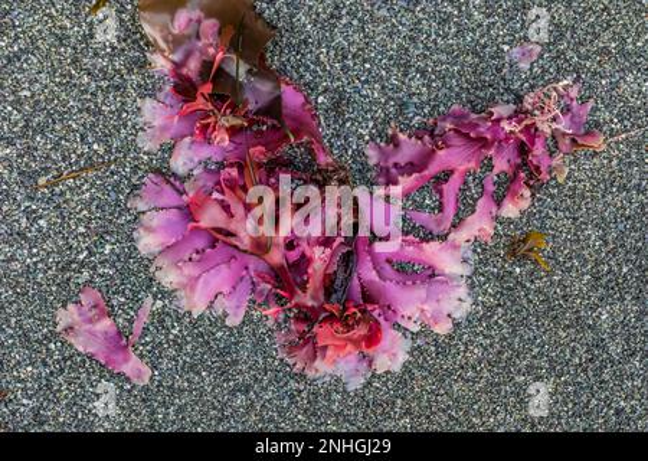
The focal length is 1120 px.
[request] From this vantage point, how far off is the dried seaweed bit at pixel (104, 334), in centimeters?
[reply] 39.9 cm, roughly.
